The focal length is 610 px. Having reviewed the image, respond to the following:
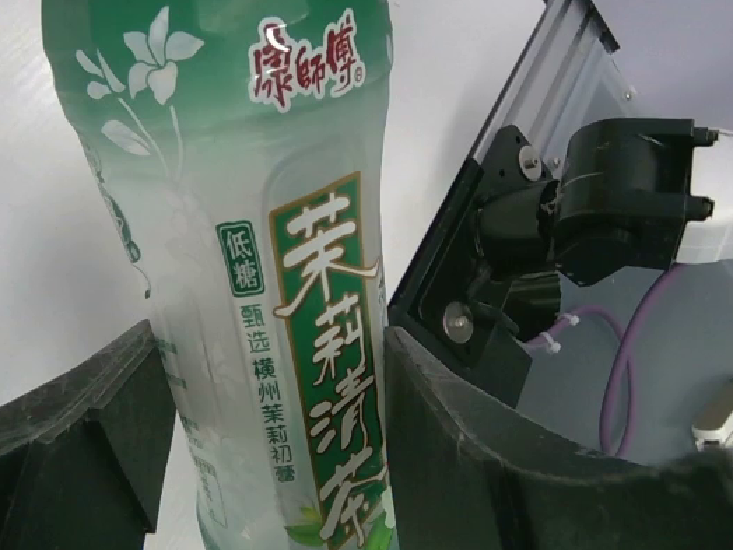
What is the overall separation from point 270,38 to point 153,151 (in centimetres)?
2.4

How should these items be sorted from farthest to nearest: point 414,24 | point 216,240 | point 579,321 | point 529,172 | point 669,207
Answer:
point 579,321 → point 529,172 → point 414,24 → point 669,207 → point 216,240

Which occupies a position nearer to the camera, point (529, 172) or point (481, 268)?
point (481, 268)

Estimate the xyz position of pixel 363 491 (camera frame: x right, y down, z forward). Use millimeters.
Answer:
(-1, 48, 136)

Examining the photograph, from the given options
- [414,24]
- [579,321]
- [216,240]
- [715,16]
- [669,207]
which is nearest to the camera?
[216,240]

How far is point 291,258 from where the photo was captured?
10.2cm

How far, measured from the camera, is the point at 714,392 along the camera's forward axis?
0.702m

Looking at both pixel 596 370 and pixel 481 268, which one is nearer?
pixel 481 268

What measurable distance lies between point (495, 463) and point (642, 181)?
328 millimetres

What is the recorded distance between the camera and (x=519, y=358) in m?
0.489

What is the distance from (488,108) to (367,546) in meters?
0.426

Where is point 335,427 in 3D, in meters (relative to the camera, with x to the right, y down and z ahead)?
(-0.007, 0.031, 0.123)

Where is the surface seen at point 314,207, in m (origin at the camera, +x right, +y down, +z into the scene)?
(-0.009, -0.011, 0.100)

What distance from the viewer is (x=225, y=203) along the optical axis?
94 mm

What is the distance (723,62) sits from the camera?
0.632m

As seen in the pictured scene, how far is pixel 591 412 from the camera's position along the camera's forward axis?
54.6 centimetres

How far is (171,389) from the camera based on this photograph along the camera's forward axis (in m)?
0.129

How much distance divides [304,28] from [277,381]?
0.202 ft

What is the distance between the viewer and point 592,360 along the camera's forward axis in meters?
0.556

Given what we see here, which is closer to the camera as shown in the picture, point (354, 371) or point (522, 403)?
point (354, 371)

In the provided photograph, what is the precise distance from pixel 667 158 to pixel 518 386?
203 mm

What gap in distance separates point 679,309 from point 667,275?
0.134 ft

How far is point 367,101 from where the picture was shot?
0.334 ft
